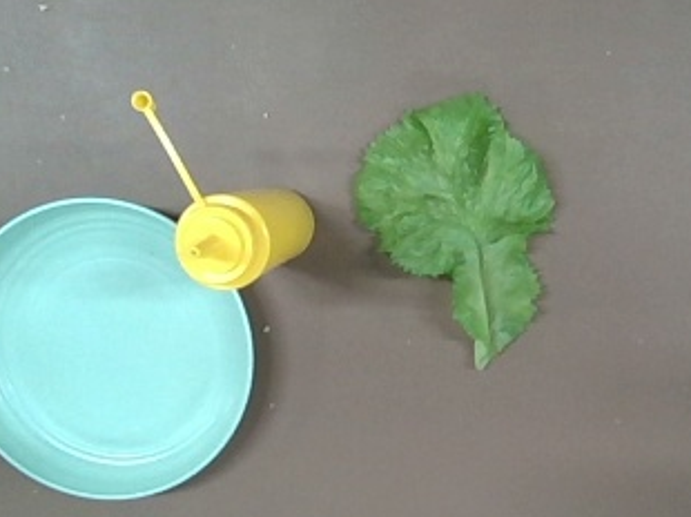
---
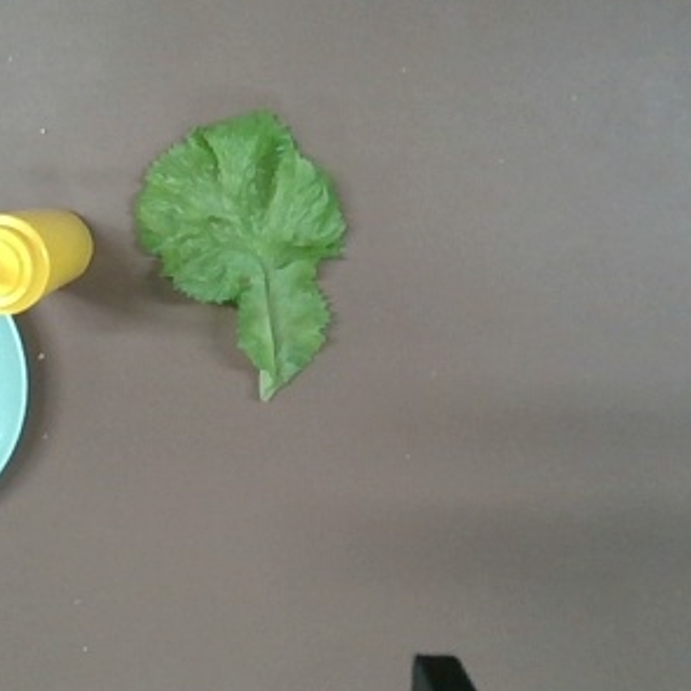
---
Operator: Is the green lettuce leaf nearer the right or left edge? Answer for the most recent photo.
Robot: Left
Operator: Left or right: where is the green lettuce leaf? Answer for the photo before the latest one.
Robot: Right
